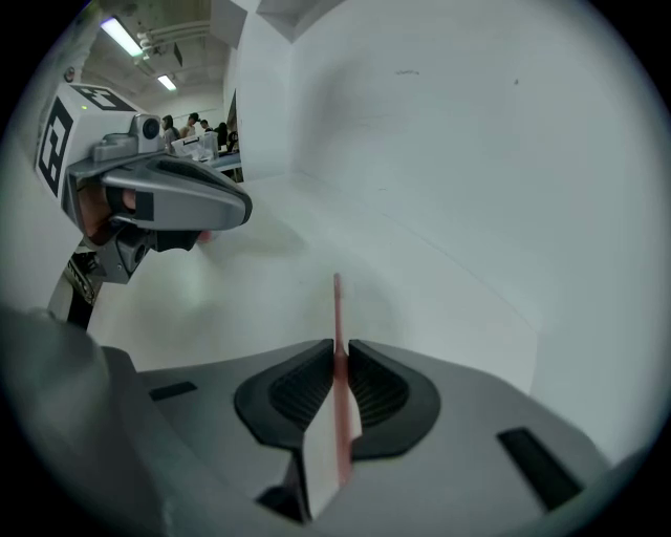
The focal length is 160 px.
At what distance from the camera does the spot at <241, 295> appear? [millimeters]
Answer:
The spot at <241, 295> sits about 179 millimeters away.
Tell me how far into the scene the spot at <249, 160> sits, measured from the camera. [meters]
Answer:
Depth: 0.526 meters.
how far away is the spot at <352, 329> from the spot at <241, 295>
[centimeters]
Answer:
Estimated: 14.2 centimeters.
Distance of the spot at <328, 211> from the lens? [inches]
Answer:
About 12.8 inches from the camera.
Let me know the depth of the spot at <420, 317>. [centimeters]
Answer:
About 17.1 centimeters.
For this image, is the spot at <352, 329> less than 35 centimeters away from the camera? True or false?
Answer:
True.
